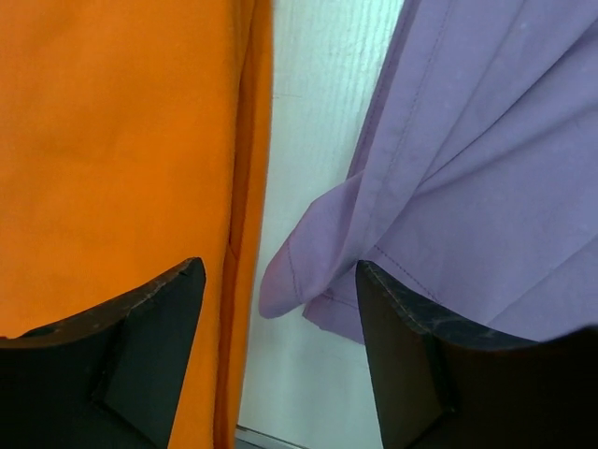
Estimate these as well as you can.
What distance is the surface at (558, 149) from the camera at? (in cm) ~15.4 centimeters.
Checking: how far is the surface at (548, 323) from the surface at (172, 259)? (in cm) ~19.5 centimeters.
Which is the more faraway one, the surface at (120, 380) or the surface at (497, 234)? The surface at (497, 234).
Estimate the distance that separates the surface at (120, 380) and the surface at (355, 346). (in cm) ~16.1 centimeters.
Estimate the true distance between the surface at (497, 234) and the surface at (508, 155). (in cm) ~3.5 centimeters.
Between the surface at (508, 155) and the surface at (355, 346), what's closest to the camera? The surface at (508, 155).
